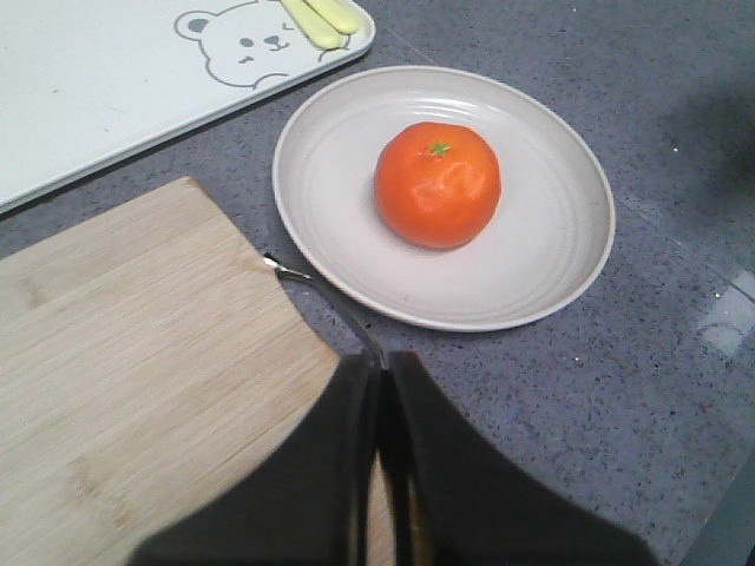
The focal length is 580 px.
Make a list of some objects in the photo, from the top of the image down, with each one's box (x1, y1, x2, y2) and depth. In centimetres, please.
- white bear tray: [0, 0, 375, 212]; 37.4 cm
- yellow-green plastic utensil: [281, 0, 342, 50]; 42.7 cm
- white plate: [273, 66, 615, 331]; 35.1 cm
- orange toy fruit: [374, 121, 501, 249]; 29.7 cm
- wooden cutting board: [0, 178, 339, 566]; 26.4 cm

